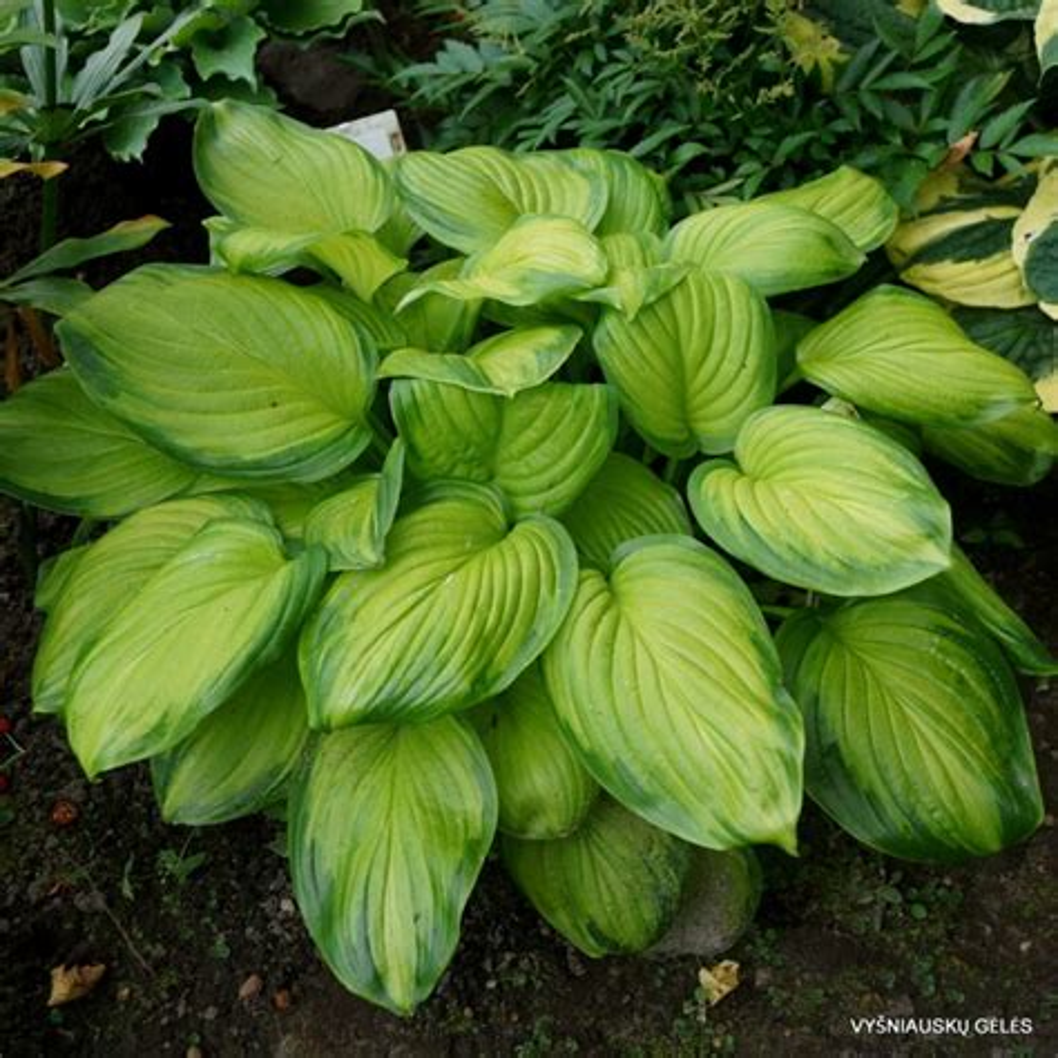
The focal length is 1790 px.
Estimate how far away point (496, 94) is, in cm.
141.0
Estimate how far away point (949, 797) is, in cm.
104.4
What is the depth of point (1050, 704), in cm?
124.8
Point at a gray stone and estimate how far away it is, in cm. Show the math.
Pixel: (713, 905)
Endpoints: (679, 954), (751, 851)
Apparent span = √((751 - 679)² + (954 - 851)²) = 126 px
Physical span ≈ 8.0 cm
Distance = focal length × physical span / apparent span = 1790 × 8.0 / 126 = 113.7 cm
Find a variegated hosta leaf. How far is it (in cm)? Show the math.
Pixel: (226, 371)
Endpoints: (63, 320), (367, 414)
Apparent span = √((367 - 63)² + (414 - 320)²) = 318 px
Physical span ≈ 19.4 cm
Distance = focal length × physical span / apparent span = 1790 × 19.4 / 318 = 109.2 cm
